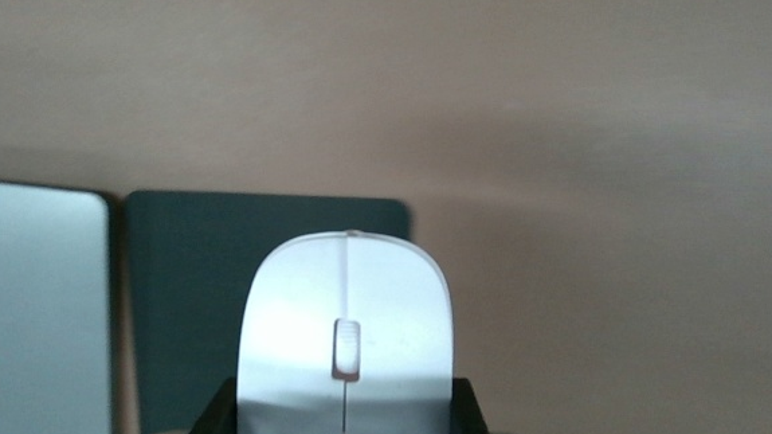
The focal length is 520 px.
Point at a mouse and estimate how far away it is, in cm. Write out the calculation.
Position in the image: (345, 355)
Opposite edges: (238, 385), (450, 385)
Apparent size = 450 - 238 = 212 px
True size ~ 5.5 cm
Distance from the camera = focal length * true size / apparent size = 520 * 5.5 / 212 = 13.5 cm
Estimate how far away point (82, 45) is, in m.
0.27
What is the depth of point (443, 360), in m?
0.13
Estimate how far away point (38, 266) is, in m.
0.28
